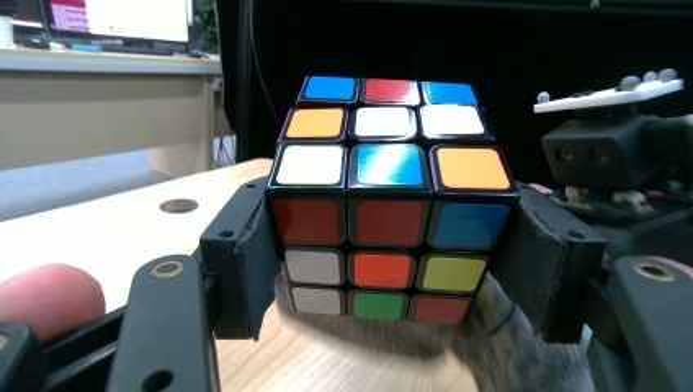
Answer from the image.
From the viewpoint of this photo, the spot at x=479, y=79 is one hundred nine centimetres away.
Seen from the camera, the cube at x=391, y=196 lies at a depth of eight centimetres.
Of the spot at x=478, y=164 and the spot at x=288, y=69, the more remote from the camera is the spot at x=288, y=69.
The nearer to the camera, of the spot at x=461, y=273 and the spot at x=540, y=180, is the spot at x=461, y=273.
For the spot at x=651, y=157 versus the spot at x=587, y=250, the deeper object is the spot at x=651, y=157.
Measured in 3D, the distance from the spot at x=651, y=157 to the cube at x=391, y=196 is fifteen centimetres.
As the crow flies, the spot at x=461, y=273 to the spot at x=479, y=79 is one hundred twelve centimetres.
